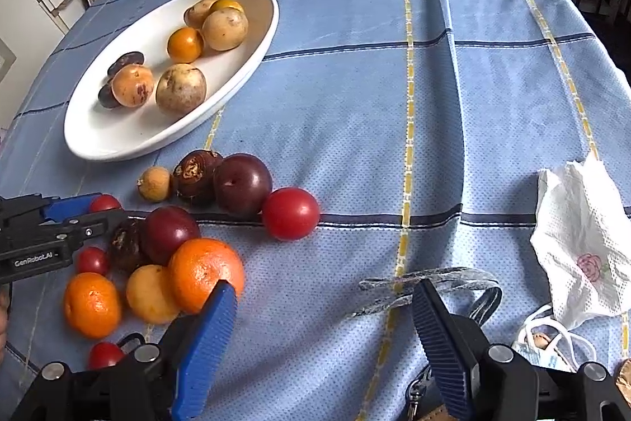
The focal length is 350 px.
The vertical direction in the picture that takes the red tomato seen at (291, 211) to the white plate seen at (95, 133) is up.
In the frame, the red tomato seen at (291, 211) relative to the white plate seen at (95, 133) is on the right.
To reach the white plate seen at (95, 133), the orange seen at (201, 262) would have to move horizontally in the image, toward the left.
